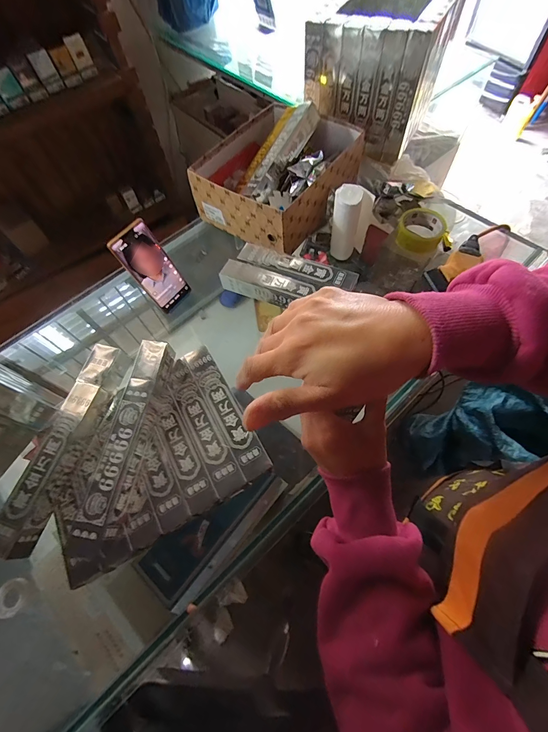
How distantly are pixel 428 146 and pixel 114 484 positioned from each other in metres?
1.348

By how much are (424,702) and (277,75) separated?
1.599 meters

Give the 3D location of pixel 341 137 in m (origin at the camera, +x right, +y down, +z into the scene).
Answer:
(0.148, -0.499, 0.687)

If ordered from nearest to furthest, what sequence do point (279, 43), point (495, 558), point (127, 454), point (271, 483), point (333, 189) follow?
1. point (495, 558)
2. point (127, 454)
3. point (271, 483)
4. point (333, 189)
5. point (279, 43)

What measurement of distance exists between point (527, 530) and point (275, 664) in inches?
44.82

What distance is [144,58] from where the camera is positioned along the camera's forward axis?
1.246m

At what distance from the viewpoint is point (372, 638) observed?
0.812ft

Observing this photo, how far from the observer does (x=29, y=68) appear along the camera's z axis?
0.907m

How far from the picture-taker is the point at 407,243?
629mm

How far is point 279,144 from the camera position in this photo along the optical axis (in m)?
0.647

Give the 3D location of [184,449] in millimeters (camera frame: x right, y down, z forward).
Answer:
(-129, 120, 453)

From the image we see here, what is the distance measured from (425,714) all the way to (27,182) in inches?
67.06

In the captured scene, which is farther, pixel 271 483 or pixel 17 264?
pixel 17 264

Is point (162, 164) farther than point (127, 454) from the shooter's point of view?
Yes

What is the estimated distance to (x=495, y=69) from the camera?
6.270 ft

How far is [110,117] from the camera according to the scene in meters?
1.227

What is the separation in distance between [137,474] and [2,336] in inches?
50.87

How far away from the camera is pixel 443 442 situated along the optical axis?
1.041 meters

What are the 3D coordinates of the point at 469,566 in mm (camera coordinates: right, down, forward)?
(145, 148, 233)

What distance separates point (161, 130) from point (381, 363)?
1.810 metres

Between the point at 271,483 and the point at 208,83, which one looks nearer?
the point at 271,483

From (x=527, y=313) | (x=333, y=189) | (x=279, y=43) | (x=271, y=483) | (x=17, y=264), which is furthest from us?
(x=17, y=264)

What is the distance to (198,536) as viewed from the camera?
53.3 cm
